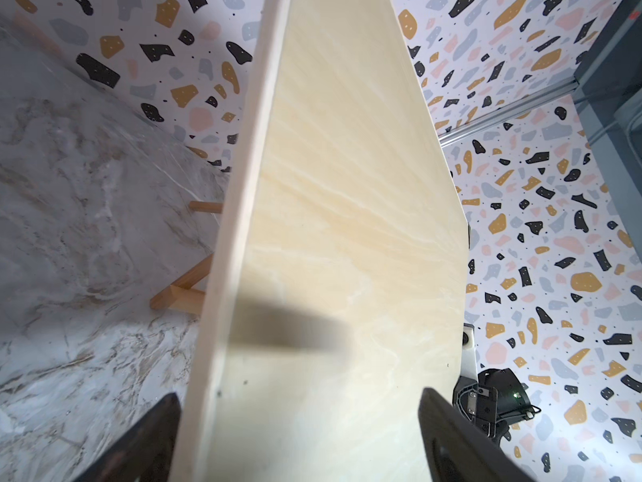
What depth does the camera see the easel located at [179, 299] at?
35 centimeters.
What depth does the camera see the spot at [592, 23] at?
63 centimeters.
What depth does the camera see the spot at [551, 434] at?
75 centimeters.
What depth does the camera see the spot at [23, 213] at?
26 centimeters.
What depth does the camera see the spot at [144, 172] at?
43 centimeters.
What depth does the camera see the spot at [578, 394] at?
74 centimeters.
